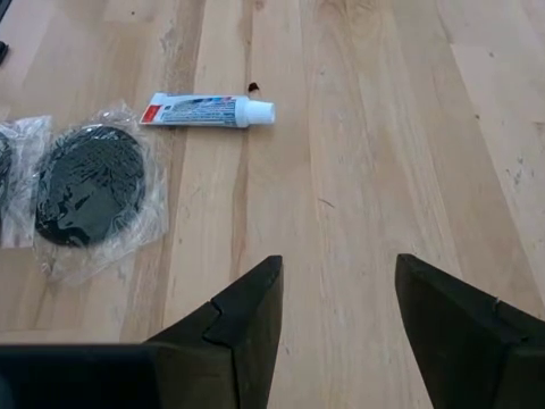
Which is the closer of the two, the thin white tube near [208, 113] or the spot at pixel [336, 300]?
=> the spot at pixel [336, 300]
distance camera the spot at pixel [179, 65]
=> 32.9 centimetres
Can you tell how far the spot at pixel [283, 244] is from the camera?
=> 24.2 centimetres
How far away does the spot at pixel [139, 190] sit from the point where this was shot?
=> 26.1 centimetres
